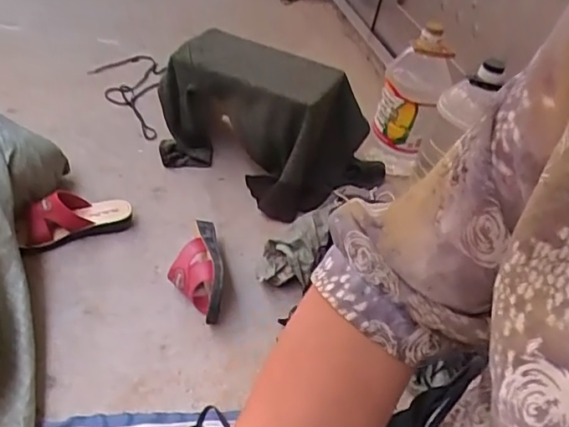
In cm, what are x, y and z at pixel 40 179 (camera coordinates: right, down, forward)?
(-48.6, -6.8, 110.2)

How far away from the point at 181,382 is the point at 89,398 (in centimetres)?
13.8

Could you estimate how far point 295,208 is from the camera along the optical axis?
3.971 ft

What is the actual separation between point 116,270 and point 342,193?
501mm

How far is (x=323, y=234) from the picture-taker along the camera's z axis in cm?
108.3

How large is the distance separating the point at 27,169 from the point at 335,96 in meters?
0.648

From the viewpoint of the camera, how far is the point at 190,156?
134.8 cm

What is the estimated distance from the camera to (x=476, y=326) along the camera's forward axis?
11.24 inches

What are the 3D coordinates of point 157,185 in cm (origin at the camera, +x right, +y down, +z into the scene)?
(-29.3, -6.5, 127.8)

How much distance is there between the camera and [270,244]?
1052 millimetres

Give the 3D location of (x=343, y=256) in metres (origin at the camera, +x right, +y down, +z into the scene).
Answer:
(0.034, 0.025, 0.322)

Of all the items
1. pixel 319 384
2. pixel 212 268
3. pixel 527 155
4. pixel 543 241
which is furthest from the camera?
pixel 212 268

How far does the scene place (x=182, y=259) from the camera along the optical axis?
39.00 inches

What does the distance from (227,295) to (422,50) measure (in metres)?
0.716

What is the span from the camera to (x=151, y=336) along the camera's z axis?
0.939m

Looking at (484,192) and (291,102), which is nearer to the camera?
(484,192)

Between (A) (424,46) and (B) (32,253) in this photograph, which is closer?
(B) (32,253)

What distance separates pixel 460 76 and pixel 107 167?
875 mm

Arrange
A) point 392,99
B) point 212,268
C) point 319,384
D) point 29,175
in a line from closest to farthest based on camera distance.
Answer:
point 319,384, point 212,268, point 29,175, point 392,99

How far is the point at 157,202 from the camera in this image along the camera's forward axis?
1.222m

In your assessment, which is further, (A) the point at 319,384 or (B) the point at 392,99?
(B) the point at 392,99

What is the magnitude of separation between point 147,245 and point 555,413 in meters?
0.966

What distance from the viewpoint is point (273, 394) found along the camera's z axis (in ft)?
0.999
